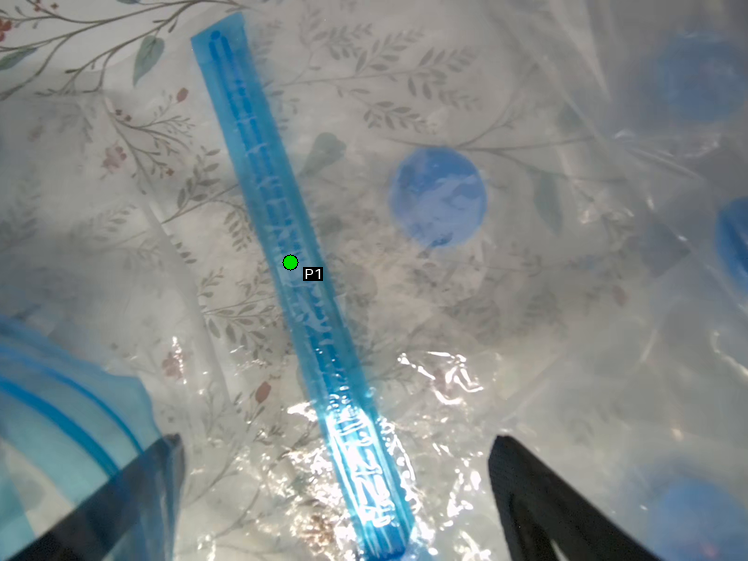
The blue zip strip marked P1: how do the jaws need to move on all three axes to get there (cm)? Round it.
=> 3cm left, then 2cm up, then 10cm forward
